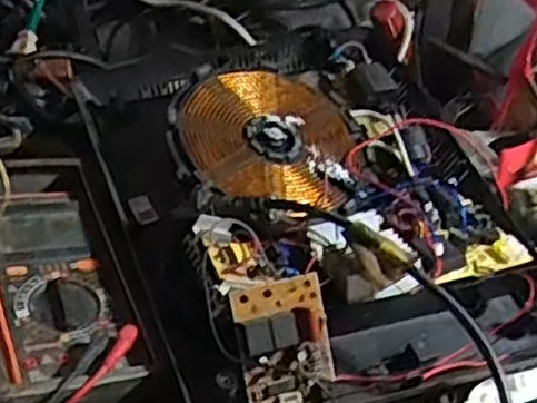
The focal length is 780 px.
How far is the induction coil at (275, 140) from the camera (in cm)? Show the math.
Endpoints: (178, 139), (354, 139)
Real size: about 13.6 cm
Size in pixels = 354 - 178 = 176 px
Distance = focal length * real size / size in pixels = 780 * 13.6 / 176 = 60.3 cm
